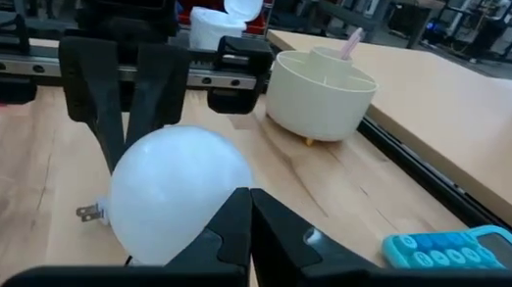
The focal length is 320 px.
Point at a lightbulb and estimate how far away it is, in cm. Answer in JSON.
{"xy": [181, 170], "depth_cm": 10.7}
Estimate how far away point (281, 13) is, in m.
3.490
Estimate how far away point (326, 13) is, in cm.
364.2
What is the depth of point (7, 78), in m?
0.195
